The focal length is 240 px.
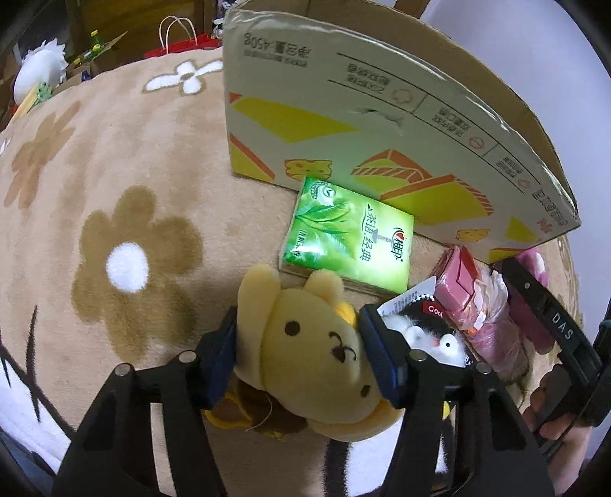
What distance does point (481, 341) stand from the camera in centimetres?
13.0

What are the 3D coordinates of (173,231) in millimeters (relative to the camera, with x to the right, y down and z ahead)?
(-80, -11, 131)

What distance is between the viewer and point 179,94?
168mm

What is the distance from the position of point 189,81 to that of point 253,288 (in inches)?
8.93

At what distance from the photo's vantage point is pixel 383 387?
0.070m

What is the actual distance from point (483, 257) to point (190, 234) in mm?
228

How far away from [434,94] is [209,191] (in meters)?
0.138

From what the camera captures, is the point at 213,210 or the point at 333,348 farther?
the point at 213,210

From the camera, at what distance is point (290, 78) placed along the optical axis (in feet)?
0.239

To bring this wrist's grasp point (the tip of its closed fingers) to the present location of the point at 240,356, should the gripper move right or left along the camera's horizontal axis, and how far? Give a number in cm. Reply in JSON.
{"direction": "left", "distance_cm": 2.6}

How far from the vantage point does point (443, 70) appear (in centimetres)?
13.5

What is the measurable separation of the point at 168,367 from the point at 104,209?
5.30 inches

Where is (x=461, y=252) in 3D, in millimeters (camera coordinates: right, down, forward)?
(116, 2, 144)

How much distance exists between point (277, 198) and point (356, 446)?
0.565ft

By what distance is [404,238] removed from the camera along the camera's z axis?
126mm

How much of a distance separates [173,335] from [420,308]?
0.136 metres

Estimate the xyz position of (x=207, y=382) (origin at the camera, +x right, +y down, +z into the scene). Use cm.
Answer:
(-3.1, 4.4, 6.4)

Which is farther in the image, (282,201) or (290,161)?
(282,201)

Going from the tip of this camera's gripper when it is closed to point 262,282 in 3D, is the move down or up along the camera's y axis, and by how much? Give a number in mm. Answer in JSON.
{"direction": "up", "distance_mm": 21}

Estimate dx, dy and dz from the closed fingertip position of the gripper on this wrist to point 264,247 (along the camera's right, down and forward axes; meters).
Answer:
(-0.023, -0.036, 0.009)

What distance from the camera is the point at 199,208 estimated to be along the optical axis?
0.139 meters

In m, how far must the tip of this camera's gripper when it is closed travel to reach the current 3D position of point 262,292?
0.043

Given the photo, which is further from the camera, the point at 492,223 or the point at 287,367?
the point at 492,223

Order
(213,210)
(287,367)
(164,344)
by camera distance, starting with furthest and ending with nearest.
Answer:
(213,210)
(164,344)
(287,367)

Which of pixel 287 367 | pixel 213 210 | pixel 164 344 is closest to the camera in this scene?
pixel 287 367

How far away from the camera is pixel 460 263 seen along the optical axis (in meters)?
0.140

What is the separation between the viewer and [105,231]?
121 millimetres
